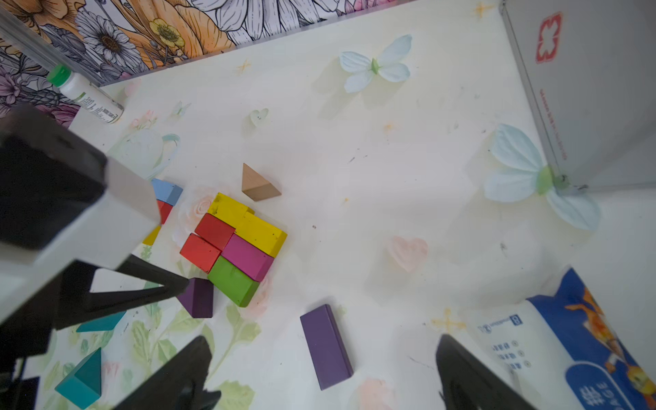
Please work out how wide the loose purple brick is. (Unit: cm) Digits only.

3.2

What's the depth to the loose purple brick in cm? Digits only.

21.0

Give the 3D distance separating the blue-and-white snack packet located at [568, 354] and the loose purple brick located at [324, 346]. (Unit: cm) Digits only.

16.8

